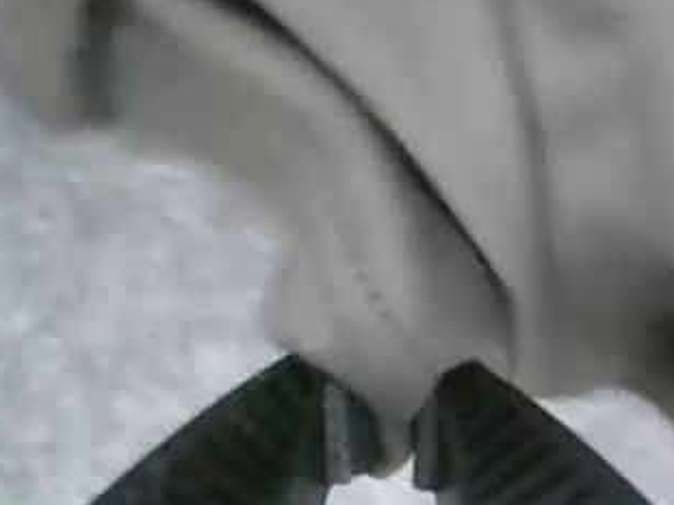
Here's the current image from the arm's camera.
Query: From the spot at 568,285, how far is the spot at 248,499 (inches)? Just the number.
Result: 3
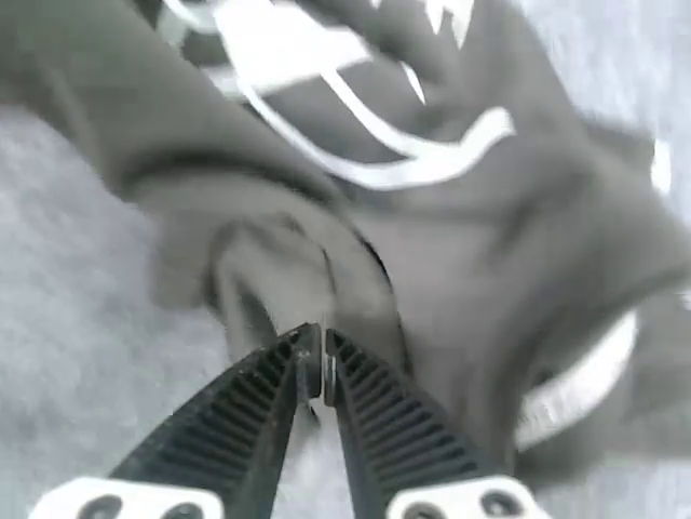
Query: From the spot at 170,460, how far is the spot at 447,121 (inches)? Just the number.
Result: 5
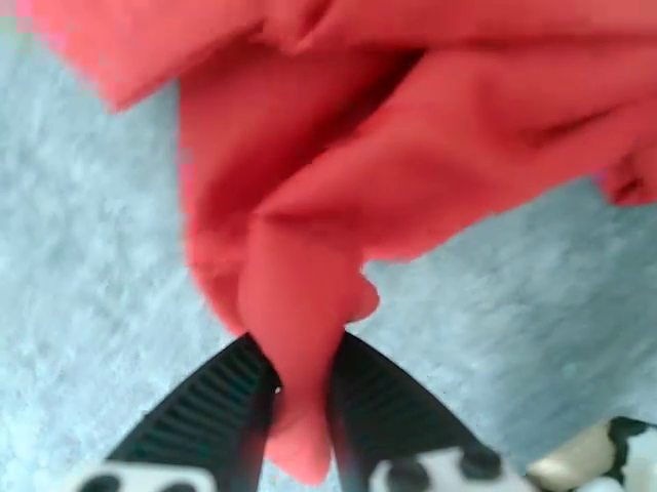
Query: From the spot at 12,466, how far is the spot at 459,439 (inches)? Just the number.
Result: 8
